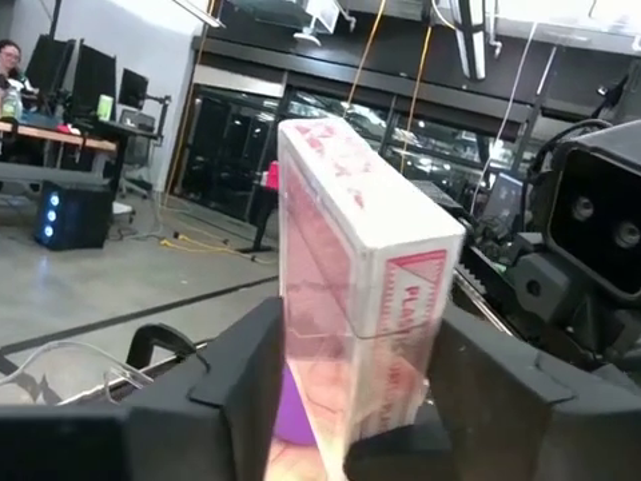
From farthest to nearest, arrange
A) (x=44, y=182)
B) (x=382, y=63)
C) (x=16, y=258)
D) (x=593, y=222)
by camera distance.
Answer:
(x=382, y=63) → (x=44, y=182) → (x=16, y=258) → (x=593, y=222)

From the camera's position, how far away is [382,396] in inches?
3.98

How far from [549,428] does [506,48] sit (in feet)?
15.900

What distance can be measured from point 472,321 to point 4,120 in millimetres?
3810

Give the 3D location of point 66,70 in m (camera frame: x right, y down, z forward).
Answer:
(-2.151, -1.438, 3.606)

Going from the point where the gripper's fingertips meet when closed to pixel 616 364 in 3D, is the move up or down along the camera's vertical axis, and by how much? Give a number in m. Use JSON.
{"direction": "down", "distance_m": 0.023}

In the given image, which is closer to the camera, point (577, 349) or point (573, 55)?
point (577, 349)

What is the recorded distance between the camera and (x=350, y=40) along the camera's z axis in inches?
184.60

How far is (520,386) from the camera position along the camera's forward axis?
6.3 cm

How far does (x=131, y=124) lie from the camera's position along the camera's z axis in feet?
13.930

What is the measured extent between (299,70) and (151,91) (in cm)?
171.2

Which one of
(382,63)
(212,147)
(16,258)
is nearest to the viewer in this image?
(16,258)

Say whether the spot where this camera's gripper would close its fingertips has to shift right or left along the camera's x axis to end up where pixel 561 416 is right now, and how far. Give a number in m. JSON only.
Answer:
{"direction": "right", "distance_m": 0.022}

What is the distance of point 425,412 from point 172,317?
9.784 ft

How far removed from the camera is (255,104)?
509.6cm

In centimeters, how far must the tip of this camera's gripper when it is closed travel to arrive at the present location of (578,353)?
10.0

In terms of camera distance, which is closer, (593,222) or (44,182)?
(593,222)

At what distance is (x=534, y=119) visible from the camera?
382.2cm

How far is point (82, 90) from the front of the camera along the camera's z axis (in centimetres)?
375.2

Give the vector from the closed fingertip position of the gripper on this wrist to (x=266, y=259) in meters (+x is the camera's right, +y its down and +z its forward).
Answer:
(-0.626, 0.200, 4.793)

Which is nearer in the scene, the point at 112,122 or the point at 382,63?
the point at 112,122

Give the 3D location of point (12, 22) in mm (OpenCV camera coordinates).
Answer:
(-2674, -1895, 3698)

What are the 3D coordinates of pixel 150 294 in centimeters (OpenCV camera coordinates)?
(-123.2, 39.1, 309.9)

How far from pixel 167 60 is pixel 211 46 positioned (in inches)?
22.75

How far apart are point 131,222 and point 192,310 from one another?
196.7 centimetres

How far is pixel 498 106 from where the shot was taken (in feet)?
13.751

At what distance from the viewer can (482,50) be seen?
334.4 centimetres
